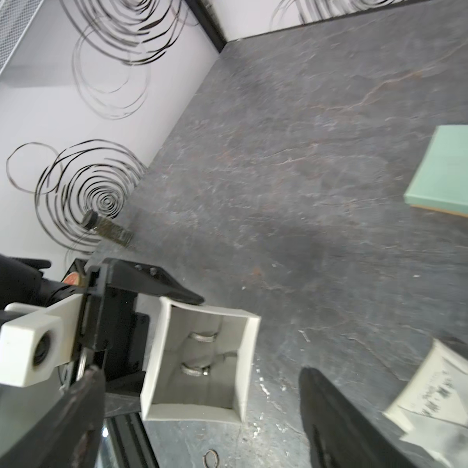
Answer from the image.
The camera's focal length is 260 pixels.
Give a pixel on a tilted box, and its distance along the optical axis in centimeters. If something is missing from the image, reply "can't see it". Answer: [244, 365], 19.0 centimetres
